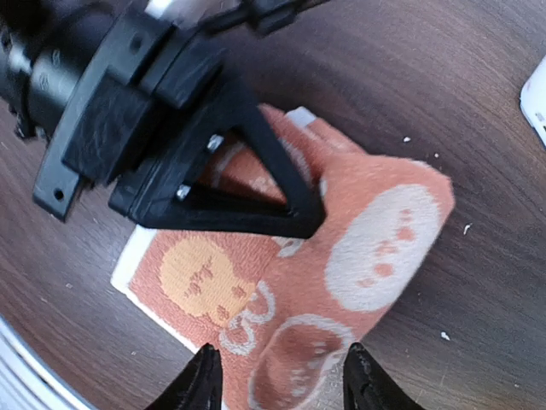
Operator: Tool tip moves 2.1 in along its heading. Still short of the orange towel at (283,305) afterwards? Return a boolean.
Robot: false
